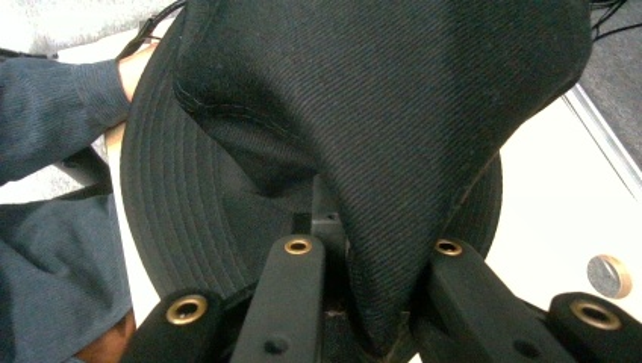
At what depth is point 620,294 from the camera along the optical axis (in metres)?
0.368

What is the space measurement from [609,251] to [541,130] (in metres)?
0.165

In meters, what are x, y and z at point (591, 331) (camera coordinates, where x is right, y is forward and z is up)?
(0.044, 0.053, -0.025)

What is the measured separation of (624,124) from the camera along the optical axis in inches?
43.70

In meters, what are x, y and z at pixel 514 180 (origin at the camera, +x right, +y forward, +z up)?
(0.244, 0.413, 0.000)

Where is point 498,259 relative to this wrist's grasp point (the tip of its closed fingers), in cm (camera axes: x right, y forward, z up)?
(19.8, 26.8, -8.4)

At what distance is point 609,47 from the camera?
121.9 cm

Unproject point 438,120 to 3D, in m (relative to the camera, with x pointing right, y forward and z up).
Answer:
(0.023, 0.065, 0.012)

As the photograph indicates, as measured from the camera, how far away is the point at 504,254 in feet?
1.253

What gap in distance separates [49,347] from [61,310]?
1.34 inches

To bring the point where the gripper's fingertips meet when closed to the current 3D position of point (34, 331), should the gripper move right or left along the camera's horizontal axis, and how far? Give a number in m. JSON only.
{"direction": "left", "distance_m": 0.298}

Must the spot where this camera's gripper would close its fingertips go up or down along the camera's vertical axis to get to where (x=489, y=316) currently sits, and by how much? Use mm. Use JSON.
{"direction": "down", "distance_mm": 17}

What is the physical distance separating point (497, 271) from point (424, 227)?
1.214ft

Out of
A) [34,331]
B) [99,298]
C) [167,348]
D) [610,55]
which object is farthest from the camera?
[610,55]

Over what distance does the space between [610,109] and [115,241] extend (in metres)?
1.484

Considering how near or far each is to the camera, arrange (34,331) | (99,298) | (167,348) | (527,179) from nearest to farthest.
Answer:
1. (167,348)
2. (34,331)
3. (99,298)
4. (527,179)

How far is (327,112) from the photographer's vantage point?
67mm

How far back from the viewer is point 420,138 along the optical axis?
65mm

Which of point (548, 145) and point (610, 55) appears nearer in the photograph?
point (548, 145)

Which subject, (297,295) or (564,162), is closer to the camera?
(297,295)

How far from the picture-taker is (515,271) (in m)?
0.375

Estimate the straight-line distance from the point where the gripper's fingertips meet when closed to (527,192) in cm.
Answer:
38.6

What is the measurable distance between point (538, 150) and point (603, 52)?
1.180 m

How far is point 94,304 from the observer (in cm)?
36.7

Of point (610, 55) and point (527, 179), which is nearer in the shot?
point (527, 179)

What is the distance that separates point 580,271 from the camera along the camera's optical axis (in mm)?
376
